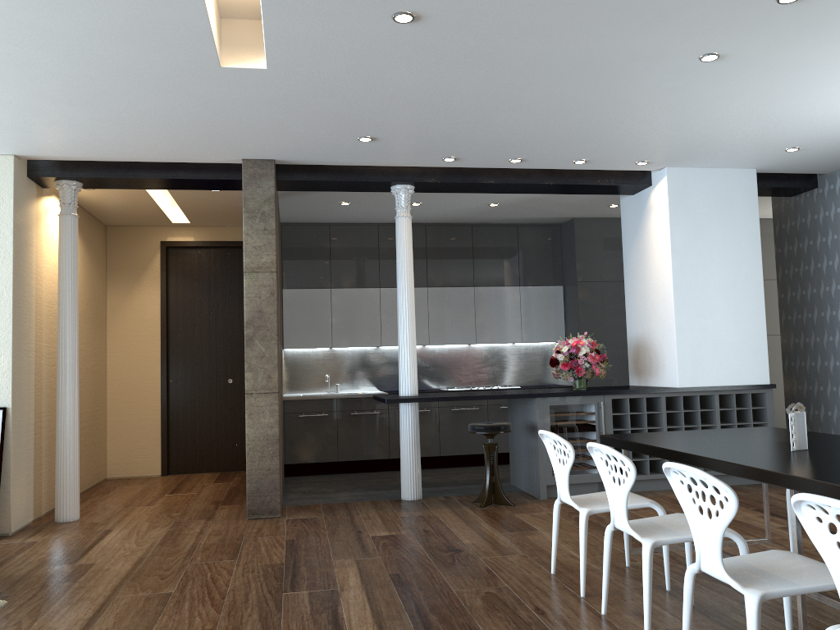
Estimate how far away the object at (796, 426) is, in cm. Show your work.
Edges: (794, 402), (801, 450)
Actual span ≈ 24.0 cm
Span in pixels = √((801 − 794)² + (450 − 402)²) = 49 px
Focal length ≈ 730 px
Depth = focal length × actual span / span in pixels = 730 × 24.0 / 49 = 357.6 cm
